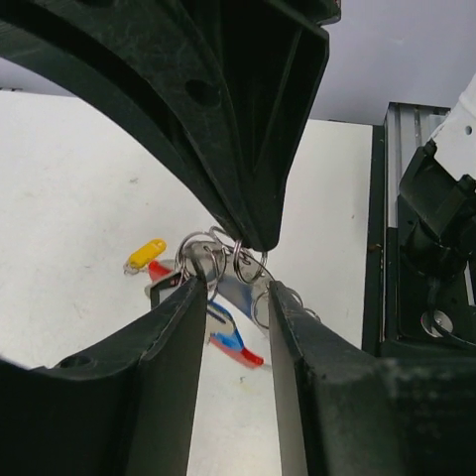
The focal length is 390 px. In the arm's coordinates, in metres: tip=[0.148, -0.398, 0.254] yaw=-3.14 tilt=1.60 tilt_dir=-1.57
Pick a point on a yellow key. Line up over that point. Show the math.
Yellow key: pixel (154, 248)
Going straight down, the gripper lands at: (234, 287)
Offset right in the image ≈ -0.116 m
Offset up in the image ≈ 0.207 m
Image right, in the arm's axes = (cos(yaw), sin(yaw)) = (cos(-3.14), sin(-3.14)) = (-1.000, -0.002)
Image up, in the arm's axes = (-sin(yaw), cos(yaw)) = (0.002, -1.000)
Move = offset right · image right + offset up · image up = -0.116 · (-1.000, -0.002) + 0.207 · (0.002, -1.000) = (0.116, -0.207) m
New position = tip + move = (0.148, -0.398) + (0.116, -0.207) = (0.264, -0.605) m
Distance to move = √(0.116² + (-0.207)²) = 0.237 m
Lined up to begin with (within 0.02 m)? 0.237 ≥ 0.02, so no
